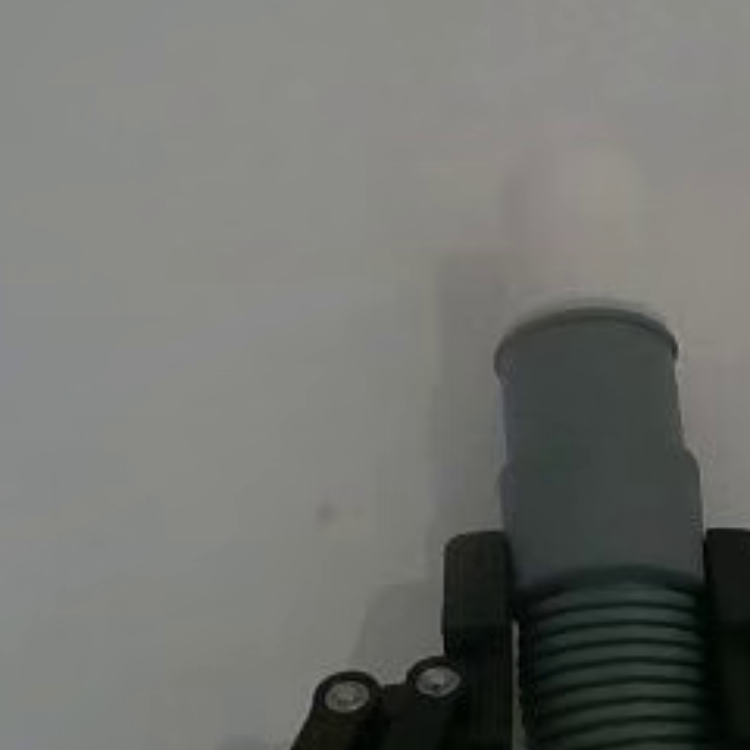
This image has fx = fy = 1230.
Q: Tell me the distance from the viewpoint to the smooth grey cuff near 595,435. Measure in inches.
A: 6.4 in.
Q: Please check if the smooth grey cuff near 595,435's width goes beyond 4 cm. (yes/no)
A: No.
